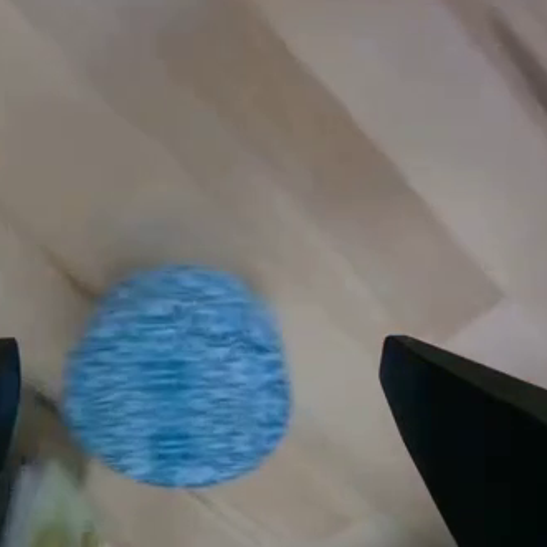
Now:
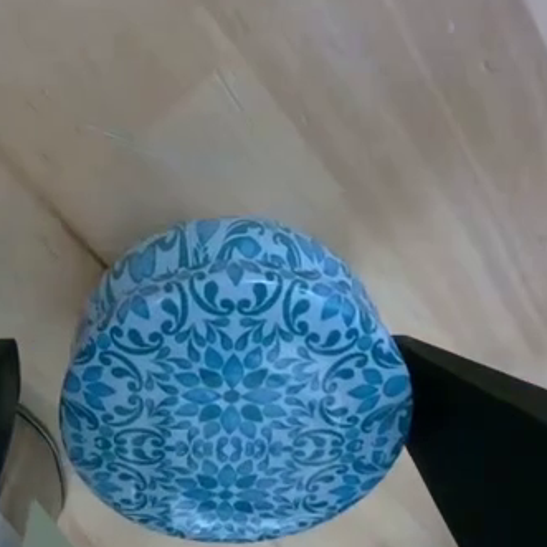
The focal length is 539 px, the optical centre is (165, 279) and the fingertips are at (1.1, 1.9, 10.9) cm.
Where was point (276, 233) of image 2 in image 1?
[198, 274]
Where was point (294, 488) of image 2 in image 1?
[217, 441]
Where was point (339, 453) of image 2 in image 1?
[242, 415]
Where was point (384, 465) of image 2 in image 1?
[278, 424]
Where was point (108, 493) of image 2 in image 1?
[94, 449]
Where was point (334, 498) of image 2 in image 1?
[247, 449]
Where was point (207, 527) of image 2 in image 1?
[163, 473]
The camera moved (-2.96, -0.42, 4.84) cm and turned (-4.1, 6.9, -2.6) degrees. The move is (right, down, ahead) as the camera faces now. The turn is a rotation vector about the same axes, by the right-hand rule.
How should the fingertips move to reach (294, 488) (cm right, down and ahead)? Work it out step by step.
Same point in image 1: (217, 441)
Lens distortion: small
Without the rotation = (217, 441) rotated by (4.1, -6.9, 2.6) degrees = (145, 400)
Parallax in x = 145 − 294 = -149 px
Pixels from centre = 145 − 165 = -20 px
Depth = (focal length × move right − pixels from centre × move ahead) / parallax = (539 × (-2.96) − (-20) × 4.84) / (-149) = (-1595.44 − (-96.8)) / (-149) = -1498.64 / (-149) = 10.1 cm
Right of the camera = (x − centre x) × depth / focal length = (294 − 165) × 10.1 / 539 = 2.4 cm
Down from the camera = (y − centre y) × depth / focal length = (488 − 279) × 10.1 / 539 = 3.9 cm
From the fingertips = (right, down, depth) − fingertips = (2.4, 3.9, 10.1) − (1.1, 1.9, 10.9) = (1.3, 2.0, -0.8) cm
Is that point where the fingertips would close? maybe
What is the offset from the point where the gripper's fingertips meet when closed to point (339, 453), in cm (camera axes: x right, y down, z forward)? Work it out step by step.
Same point in image 1: (242, 415)
Lens distortion: small
Without the rotation = (242, 415) rotated by (4.1, -6.9, 2.6) degrees = (171, 375)
Parallax in x = 171 − 339 = -168 px
Pixels from centre = 171 − 165 = 6 px
Depth = (focal length × move right − pixels from centre × move ahead) / parallax = (539 × (-2.96) − 6 × 4.84) / (-168) = (-1595.44 − 29.04) / (-168) = -1624.48 / (-168) = 9.7 cm
Right of the camera = (x − centre x) × depth / focal length = (339 − 165) × 9.7 / 539 = 3.1 cm
Down from the camera = (y − centre y) × depth / focal length = (453 − 279) × 9.7 / 539 = 3.1 cm
From the fingertips = (right, down, depth) − fingertips = (3.1, 3.1, 9.7) − (1.1, 1.9, 10.9) = (2.0, 1.2, -1.2) cm
Is that point where the fingertips would close? maybe
